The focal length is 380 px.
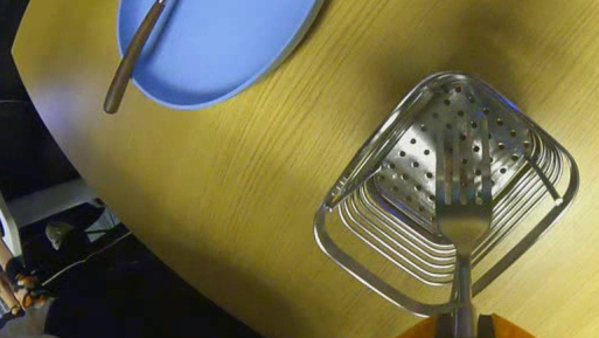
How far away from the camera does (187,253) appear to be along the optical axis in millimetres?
326

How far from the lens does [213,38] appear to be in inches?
10.73

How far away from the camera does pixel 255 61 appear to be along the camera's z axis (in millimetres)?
256

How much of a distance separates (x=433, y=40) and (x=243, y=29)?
0.135 meters

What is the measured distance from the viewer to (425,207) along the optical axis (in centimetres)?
21.6

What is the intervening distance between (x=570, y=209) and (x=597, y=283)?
0.226ft

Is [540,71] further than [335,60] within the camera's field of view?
No

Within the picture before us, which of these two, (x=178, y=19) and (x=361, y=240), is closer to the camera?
(x=361, y=240)

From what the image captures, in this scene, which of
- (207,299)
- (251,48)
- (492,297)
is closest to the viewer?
(492,297)

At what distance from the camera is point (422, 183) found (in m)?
0.211

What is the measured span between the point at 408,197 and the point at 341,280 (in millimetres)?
93

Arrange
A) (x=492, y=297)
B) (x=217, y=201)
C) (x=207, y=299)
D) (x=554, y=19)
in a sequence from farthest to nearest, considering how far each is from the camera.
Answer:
(x=207, y=299) → (x=217, y=201) → (x=492, y=297) → (x=554, y=19)

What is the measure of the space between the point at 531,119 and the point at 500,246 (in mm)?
93

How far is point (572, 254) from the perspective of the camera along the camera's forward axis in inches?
7.45

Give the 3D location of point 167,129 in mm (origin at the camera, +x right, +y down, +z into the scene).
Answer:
(-116, -36, 311)

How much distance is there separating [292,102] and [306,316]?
18.5cm

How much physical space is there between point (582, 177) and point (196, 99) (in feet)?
0.870

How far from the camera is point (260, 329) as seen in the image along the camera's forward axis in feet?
1.040

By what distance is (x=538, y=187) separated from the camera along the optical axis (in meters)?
0.184

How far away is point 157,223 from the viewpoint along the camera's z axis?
33.6cm

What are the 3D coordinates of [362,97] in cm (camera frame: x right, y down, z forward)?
(3.7, -5.0, 23.1)

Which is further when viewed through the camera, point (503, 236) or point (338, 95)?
point (338, 95)

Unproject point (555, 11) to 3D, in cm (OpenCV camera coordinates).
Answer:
(13.6, -11.0, 16.7)
